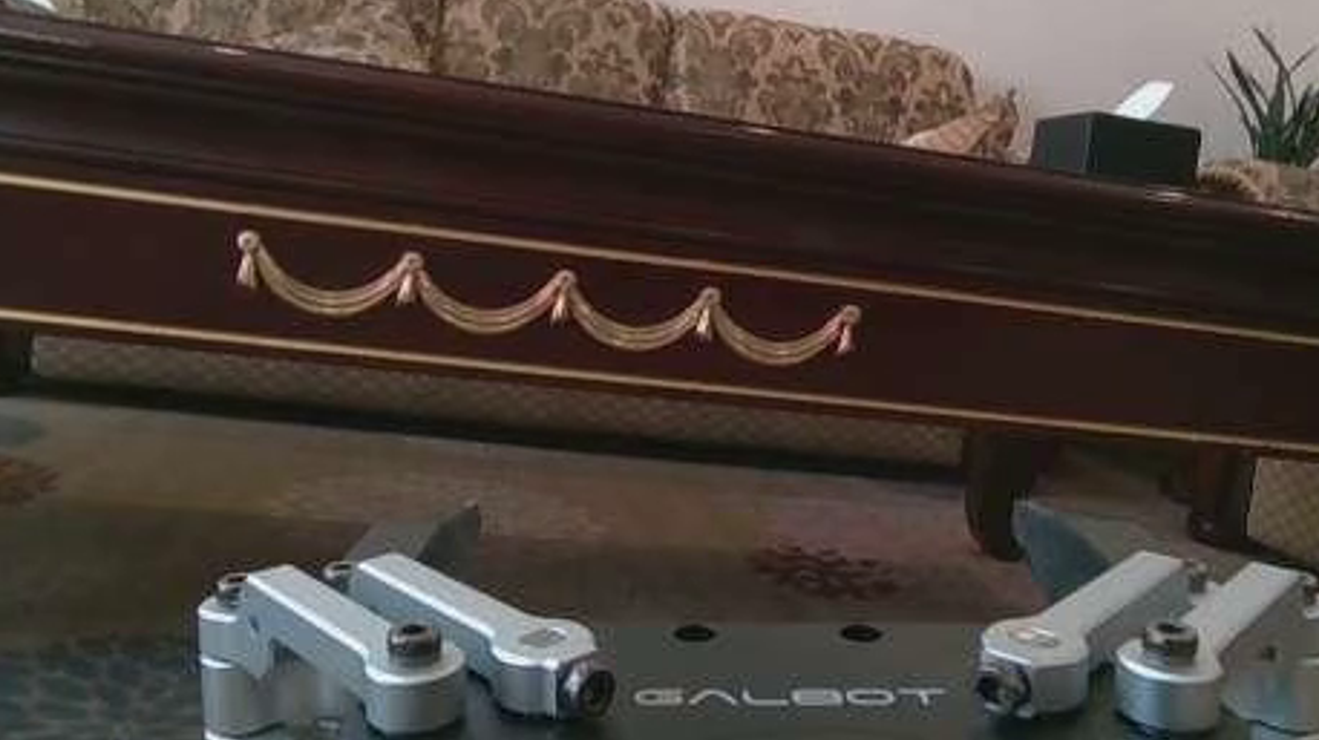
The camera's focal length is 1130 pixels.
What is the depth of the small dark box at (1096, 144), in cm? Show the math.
Real span: about 17.1 cm
Endpoints: (1034, 135), (1196, 159)
Apparent span = sqrt((1196 - 1034)^2 + (159 - 135)^2) = 164 px
Depth = focal length * real span / apparent span = 1130 * 17.1 / 164 = 117.8 cm
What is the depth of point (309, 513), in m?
1.434
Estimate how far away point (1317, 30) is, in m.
3.236
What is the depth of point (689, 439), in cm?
204.6
